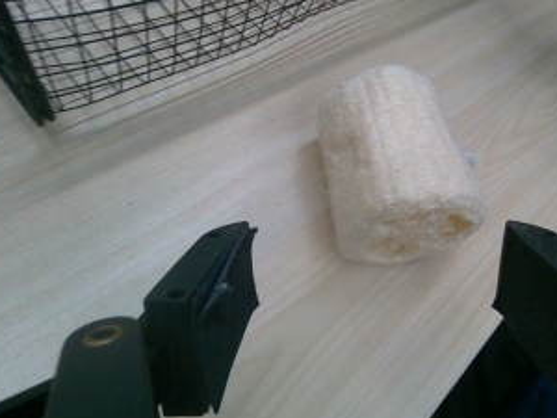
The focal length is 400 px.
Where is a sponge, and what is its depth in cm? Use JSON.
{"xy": [407, 201], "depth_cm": 15.2}
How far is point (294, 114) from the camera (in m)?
0.226
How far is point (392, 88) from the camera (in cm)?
17.8
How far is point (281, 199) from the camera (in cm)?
20.3
